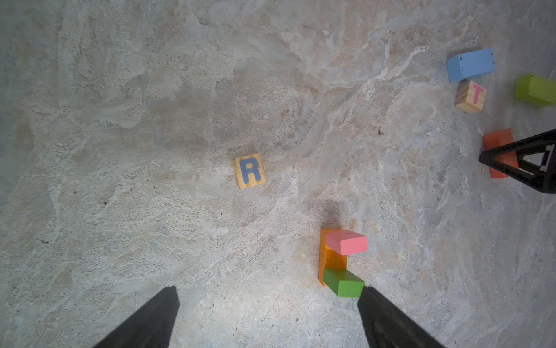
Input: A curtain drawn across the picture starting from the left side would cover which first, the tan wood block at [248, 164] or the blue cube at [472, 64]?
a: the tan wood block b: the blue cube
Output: a
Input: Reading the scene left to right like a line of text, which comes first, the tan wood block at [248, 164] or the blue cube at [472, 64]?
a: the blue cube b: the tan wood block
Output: b
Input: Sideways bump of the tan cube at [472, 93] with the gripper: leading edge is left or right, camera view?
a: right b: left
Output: a
